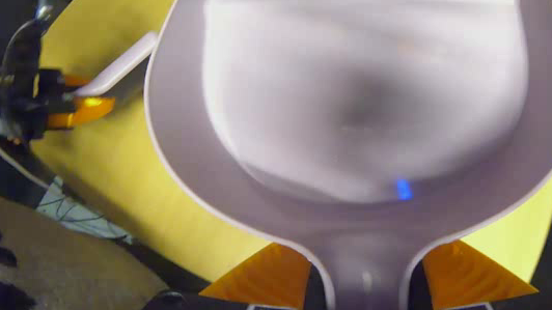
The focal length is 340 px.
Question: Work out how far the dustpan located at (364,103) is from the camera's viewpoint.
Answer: Its depth is about 163 millimetres.

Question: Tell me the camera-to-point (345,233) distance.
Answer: It's about 133 millimetres away.

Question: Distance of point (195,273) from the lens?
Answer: About 496 millimetres.

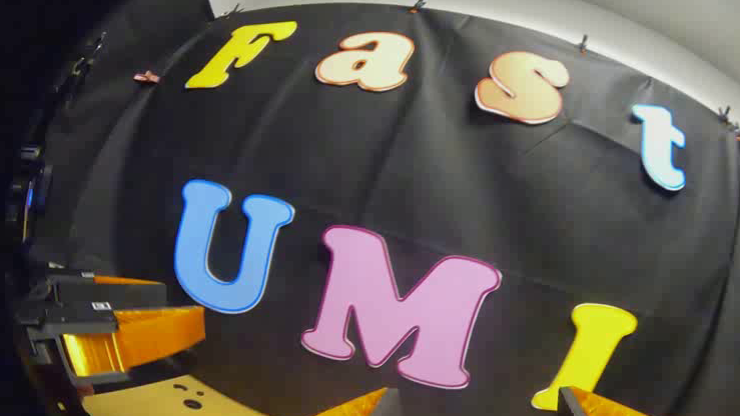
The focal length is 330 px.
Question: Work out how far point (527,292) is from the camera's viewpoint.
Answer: Its depth is about 534 millimetres.

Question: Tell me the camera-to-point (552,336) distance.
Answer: It's about 505 millimetres away.

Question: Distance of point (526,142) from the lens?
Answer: About 588 millimetres.

